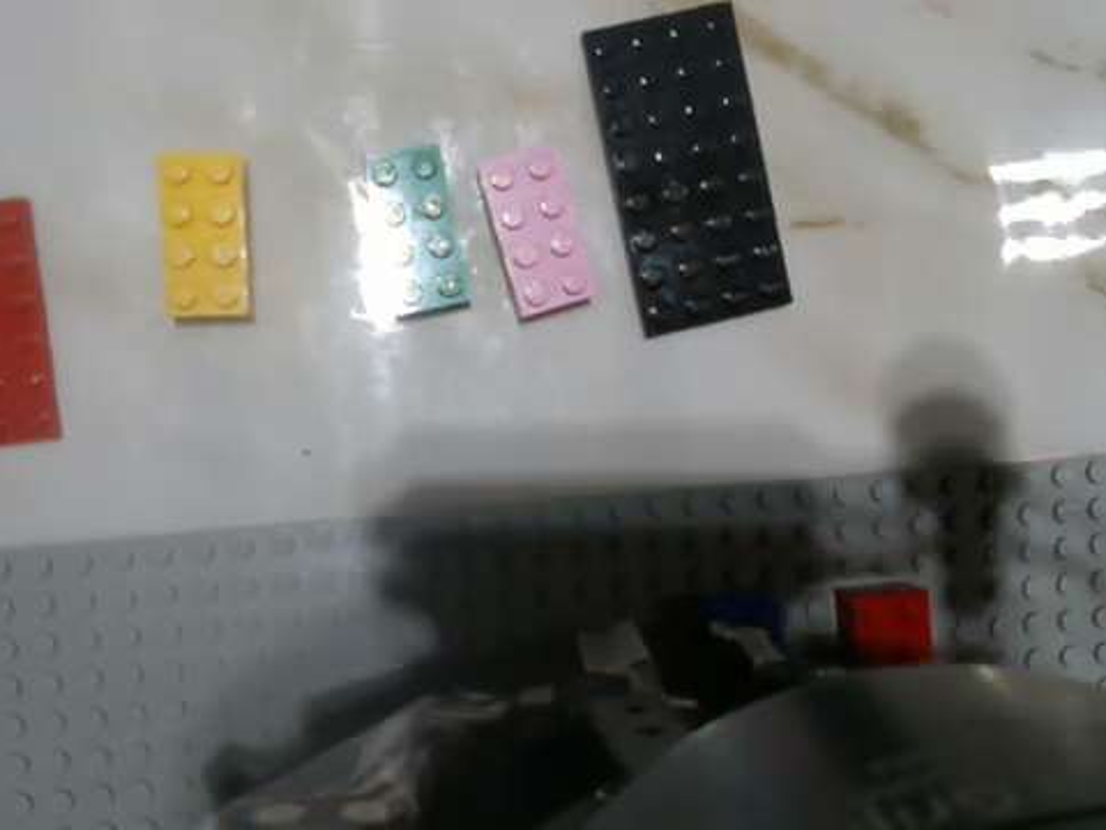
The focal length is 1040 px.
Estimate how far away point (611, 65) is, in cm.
21.6
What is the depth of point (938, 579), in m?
0.228
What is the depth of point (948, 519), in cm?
22.8
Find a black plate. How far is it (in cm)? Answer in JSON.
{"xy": [685, 169], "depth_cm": 21.8}
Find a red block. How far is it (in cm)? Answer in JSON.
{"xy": [883, 621], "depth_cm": 21.6}
